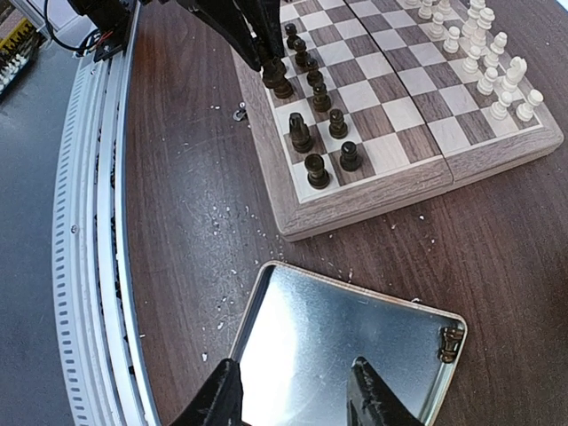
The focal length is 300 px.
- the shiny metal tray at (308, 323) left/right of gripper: right
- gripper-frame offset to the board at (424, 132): 11 cm right / 6 cm up / 17 cm forward
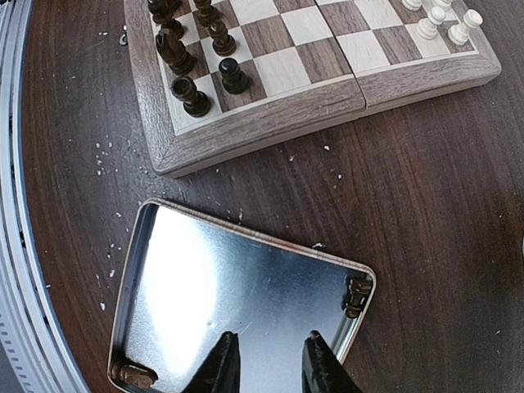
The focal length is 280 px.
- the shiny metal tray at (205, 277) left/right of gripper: left
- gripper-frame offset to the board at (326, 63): 4 cm right / 10 cm up / 12 cm forward
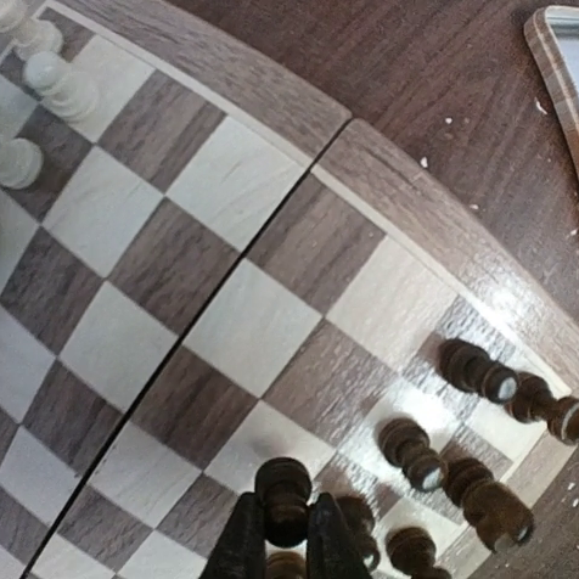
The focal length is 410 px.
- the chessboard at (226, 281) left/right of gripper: left
